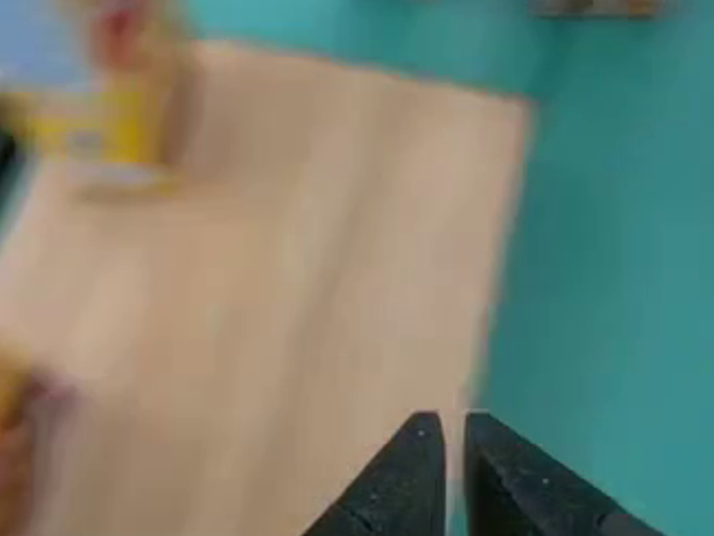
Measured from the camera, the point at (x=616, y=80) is 364 millimetres away.
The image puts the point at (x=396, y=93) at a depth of 310 millimetres.
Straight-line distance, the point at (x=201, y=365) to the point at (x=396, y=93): 141 millimetres.
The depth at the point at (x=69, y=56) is 218 millimetres.
